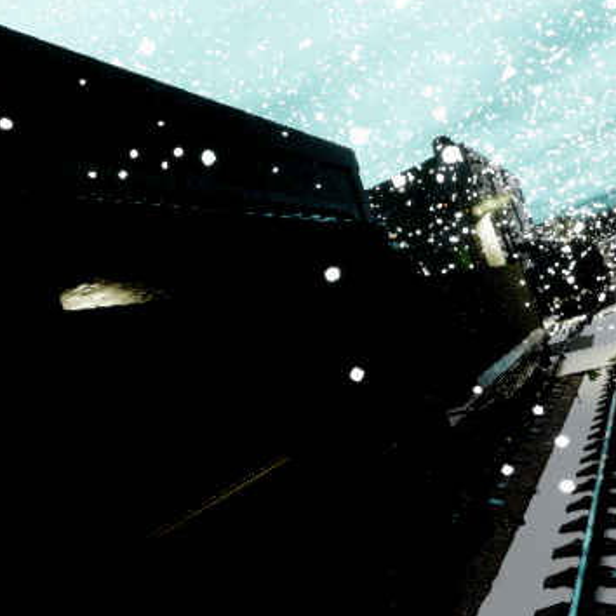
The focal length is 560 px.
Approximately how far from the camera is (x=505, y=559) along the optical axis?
7.67 m

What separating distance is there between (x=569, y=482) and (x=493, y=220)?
4365 centimetres

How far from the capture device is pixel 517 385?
15.3 m

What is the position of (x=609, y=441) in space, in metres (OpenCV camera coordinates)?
(5.30, 2.47, 10.69)

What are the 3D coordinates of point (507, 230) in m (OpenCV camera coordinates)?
(16.74, -6.31, 52.17)

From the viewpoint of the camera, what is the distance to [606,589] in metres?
6.14

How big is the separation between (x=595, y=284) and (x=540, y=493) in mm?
37819

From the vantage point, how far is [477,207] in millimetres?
44454

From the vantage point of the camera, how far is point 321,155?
70.4ft

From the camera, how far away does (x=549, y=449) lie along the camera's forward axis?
12.3 meters

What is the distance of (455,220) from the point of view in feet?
152

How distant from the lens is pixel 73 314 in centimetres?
708

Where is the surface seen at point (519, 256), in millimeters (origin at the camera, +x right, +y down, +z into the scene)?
(17780, -4044, 52047)

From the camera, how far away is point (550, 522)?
8.34 m
